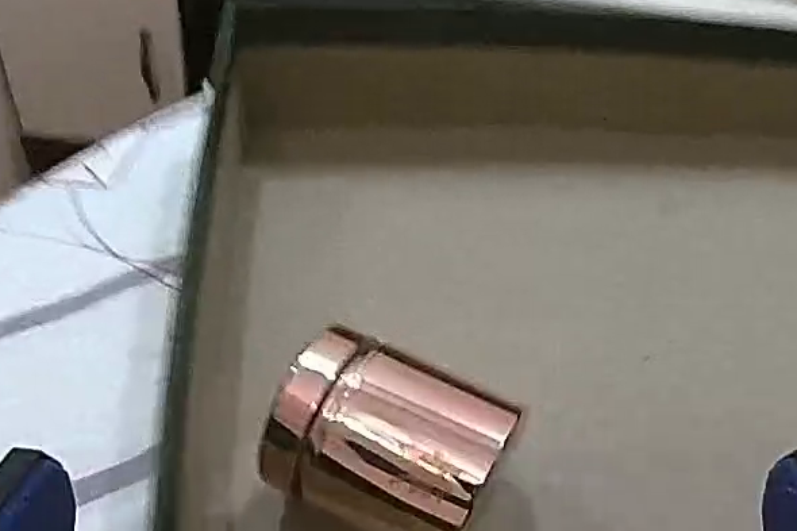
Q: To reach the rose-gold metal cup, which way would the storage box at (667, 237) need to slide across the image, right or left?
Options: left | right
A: left
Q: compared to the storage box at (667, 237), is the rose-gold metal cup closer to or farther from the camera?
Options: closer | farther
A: closer
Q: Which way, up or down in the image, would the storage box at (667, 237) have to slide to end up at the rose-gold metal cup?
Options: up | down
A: down
